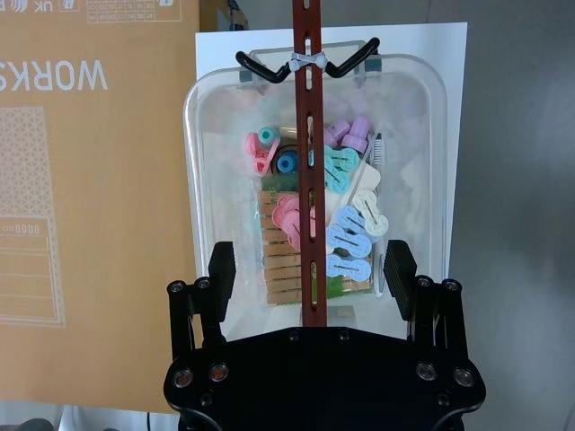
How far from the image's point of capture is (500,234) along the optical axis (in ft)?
3.310

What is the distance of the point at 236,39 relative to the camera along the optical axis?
1.351 feet

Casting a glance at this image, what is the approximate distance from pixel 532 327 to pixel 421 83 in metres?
1.117

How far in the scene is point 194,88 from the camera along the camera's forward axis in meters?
0.267

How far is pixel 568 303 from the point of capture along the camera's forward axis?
1.028 metres

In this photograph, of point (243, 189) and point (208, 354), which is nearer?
point (208, 354)

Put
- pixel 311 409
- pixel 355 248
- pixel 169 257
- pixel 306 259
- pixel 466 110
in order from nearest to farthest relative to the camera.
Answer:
pixel 311 409 < pixel 306 259 < pixel 355 248 < pixel 169 257 < pixel 466 110

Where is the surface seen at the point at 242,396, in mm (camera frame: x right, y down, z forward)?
(-13, 52, 101)

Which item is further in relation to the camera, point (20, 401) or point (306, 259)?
point (20, 401)

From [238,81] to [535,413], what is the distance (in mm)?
1395

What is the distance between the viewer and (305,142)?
0.236 metres

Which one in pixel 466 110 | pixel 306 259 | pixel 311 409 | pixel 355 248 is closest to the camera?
pixel 311 409

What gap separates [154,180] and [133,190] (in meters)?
0.036

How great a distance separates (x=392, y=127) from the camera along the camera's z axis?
39.5cm

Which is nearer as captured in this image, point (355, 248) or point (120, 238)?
point (355, 248)

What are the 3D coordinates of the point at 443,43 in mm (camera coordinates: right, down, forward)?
(176, -194, 391)

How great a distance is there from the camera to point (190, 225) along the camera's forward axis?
49.5 cm

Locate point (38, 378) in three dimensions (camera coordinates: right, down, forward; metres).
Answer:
(-0.395, 0.259, 0.557)

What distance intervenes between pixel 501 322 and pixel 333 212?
37.78 inches

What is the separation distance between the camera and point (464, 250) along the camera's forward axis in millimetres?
1028

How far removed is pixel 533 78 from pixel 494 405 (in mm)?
996

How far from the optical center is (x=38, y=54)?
0.475 metres

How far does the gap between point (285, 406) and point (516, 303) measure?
1.190m
